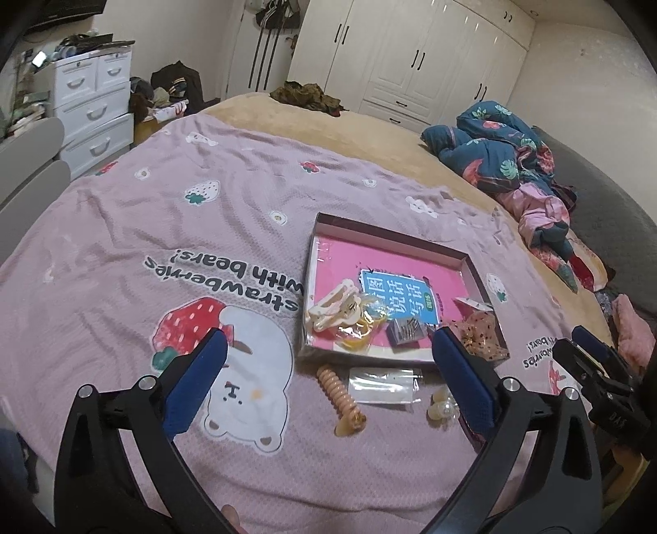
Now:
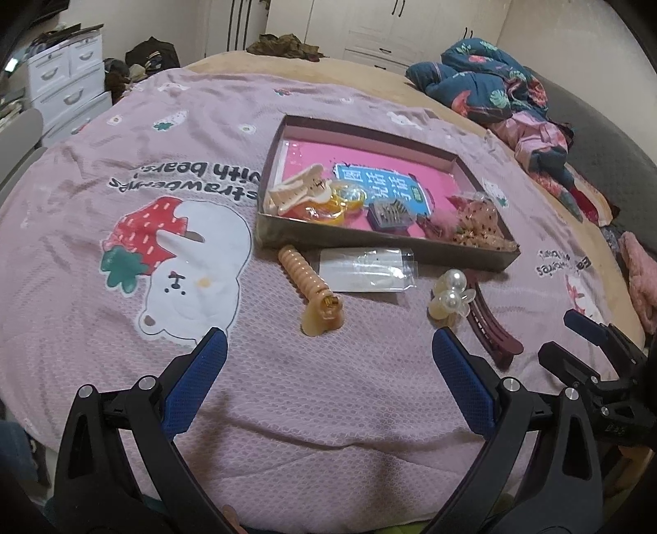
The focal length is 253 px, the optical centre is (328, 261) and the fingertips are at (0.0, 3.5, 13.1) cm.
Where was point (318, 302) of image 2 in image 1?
[350, 417]
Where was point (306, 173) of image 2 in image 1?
[341, 295]
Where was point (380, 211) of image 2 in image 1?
[397, 329]
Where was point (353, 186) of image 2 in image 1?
[377, 302]
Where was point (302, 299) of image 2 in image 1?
[337, 412]
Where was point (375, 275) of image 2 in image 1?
[391, 391]
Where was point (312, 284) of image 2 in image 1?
[345, 403]
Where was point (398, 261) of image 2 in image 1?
[409, 380]
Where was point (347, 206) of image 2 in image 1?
[372, 326]
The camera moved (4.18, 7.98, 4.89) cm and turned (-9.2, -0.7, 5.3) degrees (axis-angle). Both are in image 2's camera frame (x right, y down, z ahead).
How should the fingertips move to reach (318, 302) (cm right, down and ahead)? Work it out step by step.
In image 1: (350, 417)
Lens distortion: too large to triangulate
Depth ~ 17.5 cm
Right of the camera = (x - centre x) * depth / focal length = (318 - 328) * 17.5 / 253 = -0.7 cm
Down from the camera = (y - centre y) * depth / focal length = (302 - 261) * 17.5 / 253 = 2.8 cm
Offset = (right, down, depth) - fingertips = (-0.7, 2.8, 17.5) - (0.0, 3.5, 13.1) = (-0.7, -0.7, 4.4) cm
Between the fingers? no
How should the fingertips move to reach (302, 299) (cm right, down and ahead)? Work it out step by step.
In image 1: (337, 412)
Lens distortion: too large to triangulate
Depth ~ 19.2 cm
Right of the camera = (x - centre x) * depth / focal length = (302 - 328) * 19.2 / 253 = -2.0 cm
Down from the camera = (y - centre y) * depth / focal length = (299 - 261) * 19.2 / 253 = 2.9 cm
Offset = (right, down, depth) - fingertips = (-2.0, 2.9, 19.2) - (0.0, 3.5, 13.1) = (-2.0, -0.6, 6.1) cm
Between the fingers? no
